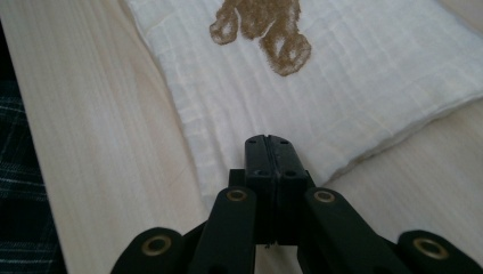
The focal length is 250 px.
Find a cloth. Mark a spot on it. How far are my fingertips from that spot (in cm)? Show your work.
Where the fingertips would meet: at (260, 151), depth ~ 11.2 cm
Cloth: at (390, 72), depth ~ 12.2 cm
Ahead = object depth - fingertip depth = 12.2 - 11.2 = 1.0 cm
Right of the fingertips ~ 6.5 cm
Down from the fingertips ~ -3.8 cm
Straight-line distance = sqrt(ahead**2 + right**2 + down**2) = sqrt(1.0**2 + 6.5**2 + (-3.8)**2) = 7.6 cm
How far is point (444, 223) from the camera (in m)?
0.098
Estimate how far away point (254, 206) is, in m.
0.066
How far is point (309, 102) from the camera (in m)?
0.123
